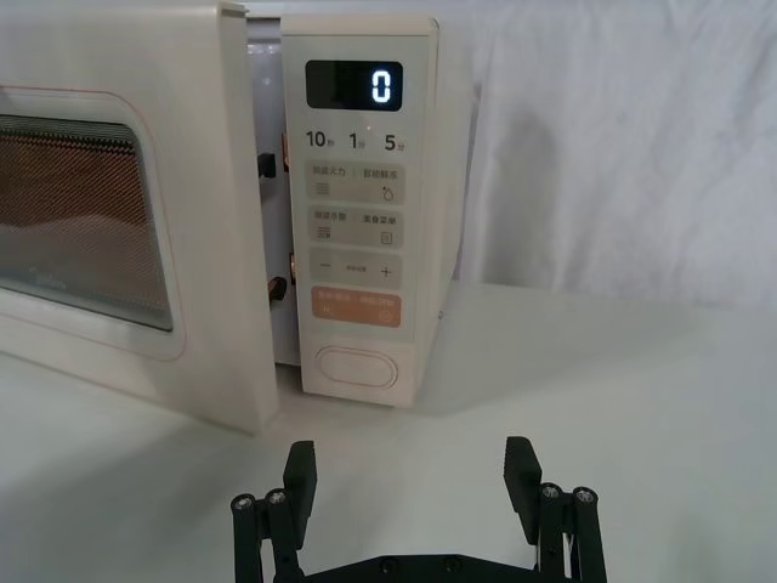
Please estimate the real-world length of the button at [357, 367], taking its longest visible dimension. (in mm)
56 mm.
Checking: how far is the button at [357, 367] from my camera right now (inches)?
12.8 in.
